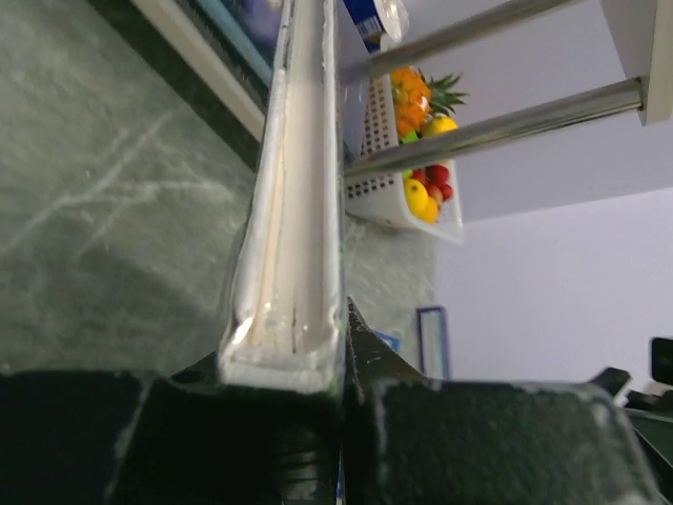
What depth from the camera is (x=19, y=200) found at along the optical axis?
234mm

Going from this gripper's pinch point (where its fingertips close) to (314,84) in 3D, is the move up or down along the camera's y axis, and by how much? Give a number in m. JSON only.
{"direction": "up", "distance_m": 0.062}

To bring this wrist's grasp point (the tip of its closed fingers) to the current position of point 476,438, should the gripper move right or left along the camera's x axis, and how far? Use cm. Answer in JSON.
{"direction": "right", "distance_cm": 1.7}

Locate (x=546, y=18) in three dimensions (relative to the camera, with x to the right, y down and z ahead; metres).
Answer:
(0.310, -0.347, 0.597)

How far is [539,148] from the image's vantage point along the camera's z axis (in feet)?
2.661

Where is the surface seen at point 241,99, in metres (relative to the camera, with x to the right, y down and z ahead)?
(-0.073, -0.121, 0.320)

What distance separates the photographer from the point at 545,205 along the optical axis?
3.129 ft

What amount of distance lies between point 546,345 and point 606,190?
364 millimetres

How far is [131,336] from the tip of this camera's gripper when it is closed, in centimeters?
19.3

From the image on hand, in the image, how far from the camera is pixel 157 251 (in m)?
0.310

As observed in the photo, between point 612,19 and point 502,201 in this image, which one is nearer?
point 612,19

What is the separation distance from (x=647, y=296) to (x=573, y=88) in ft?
1.378

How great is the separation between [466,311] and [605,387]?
0.580 metres

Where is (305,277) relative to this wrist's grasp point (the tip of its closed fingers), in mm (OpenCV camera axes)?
(0, -14, -71)

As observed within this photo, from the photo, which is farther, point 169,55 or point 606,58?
point 606,58

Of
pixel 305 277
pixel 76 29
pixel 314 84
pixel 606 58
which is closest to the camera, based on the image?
pixel 305 277

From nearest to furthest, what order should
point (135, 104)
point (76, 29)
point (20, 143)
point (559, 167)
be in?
point (20, 143), point (76, 29), point (135, 104), point (559, 167)

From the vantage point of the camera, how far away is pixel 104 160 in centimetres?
28.3

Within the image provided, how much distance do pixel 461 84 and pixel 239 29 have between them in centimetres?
54.4

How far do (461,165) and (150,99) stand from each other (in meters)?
0.700

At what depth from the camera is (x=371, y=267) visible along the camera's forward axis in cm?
65.3

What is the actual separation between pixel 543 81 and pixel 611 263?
1.342 feet

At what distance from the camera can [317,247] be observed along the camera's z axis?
81 mm

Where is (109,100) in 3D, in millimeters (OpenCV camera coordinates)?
(-162, -111, 293)

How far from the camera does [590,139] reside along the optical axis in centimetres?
77.4

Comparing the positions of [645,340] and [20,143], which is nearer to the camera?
[20,143]

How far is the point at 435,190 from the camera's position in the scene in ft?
2.308
